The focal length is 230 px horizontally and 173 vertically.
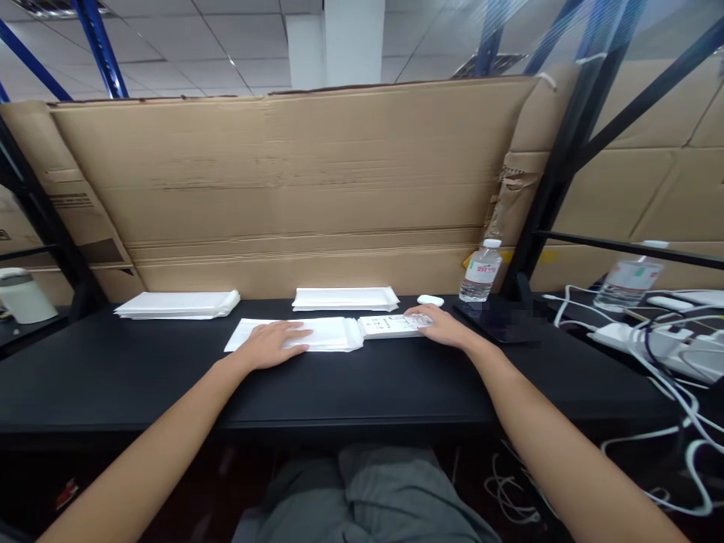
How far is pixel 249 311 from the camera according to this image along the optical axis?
0.564m

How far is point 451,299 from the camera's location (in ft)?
2.211

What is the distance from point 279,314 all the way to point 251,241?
0.255 meters

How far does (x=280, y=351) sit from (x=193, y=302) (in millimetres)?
315

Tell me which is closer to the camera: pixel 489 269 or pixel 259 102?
pixel 259 102

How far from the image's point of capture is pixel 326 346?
43.1cm

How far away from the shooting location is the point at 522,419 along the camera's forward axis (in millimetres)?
311

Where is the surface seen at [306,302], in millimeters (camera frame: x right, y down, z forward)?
(-139, 99, 552)

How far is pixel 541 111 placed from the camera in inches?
19.82

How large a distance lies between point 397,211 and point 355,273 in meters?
0.231

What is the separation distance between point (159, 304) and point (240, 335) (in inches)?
10.42

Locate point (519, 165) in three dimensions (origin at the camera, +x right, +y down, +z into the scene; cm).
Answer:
(32.9, -30.0, 55.4)

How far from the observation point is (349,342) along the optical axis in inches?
17.58

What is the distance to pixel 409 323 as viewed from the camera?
49.1cm

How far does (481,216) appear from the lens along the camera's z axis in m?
0.629

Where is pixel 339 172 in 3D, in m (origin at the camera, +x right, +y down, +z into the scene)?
(-0.054, -0.293, 0.513)

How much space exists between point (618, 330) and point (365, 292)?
489 mm

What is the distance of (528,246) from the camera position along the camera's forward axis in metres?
0.656

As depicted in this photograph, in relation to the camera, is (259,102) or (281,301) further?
(281,301)

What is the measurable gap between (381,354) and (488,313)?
33.9cm
